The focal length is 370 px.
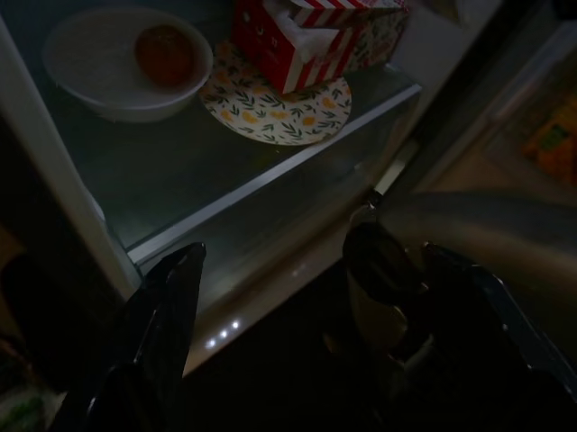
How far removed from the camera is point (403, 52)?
0.43m

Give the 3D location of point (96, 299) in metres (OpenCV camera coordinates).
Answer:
(-0.119, 0.050, 0.220)

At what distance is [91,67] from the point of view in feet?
0.95

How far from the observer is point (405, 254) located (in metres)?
0.28

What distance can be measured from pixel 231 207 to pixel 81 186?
0.542 ft

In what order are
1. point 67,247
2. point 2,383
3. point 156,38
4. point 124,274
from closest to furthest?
point 67,247 → point 124,274 → point 156,38 → point 2,383

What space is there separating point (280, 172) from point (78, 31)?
195 mm

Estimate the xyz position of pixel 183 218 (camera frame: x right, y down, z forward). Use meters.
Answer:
(-0.089, 0.002, 0.298)

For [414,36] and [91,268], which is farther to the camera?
[414,36]

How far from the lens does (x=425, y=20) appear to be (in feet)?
1.30

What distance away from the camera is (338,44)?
34.7 centimetres

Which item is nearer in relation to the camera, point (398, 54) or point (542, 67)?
point (542, 67)

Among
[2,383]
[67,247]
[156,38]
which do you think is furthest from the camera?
[2,383]

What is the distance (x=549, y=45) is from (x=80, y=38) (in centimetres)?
39.2

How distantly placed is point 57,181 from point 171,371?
3.76 inches

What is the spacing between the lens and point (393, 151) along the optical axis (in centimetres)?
54.2

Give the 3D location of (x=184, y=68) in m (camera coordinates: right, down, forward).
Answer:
(-0.096, -0.130, 0.323)

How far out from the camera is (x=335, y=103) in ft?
1.27

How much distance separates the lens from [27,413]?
37.0 cm

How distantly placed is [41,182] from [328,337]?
46.6 cm

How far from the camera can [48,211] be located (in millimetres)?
145

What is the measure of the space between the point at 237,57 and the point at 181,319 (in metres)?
0.35
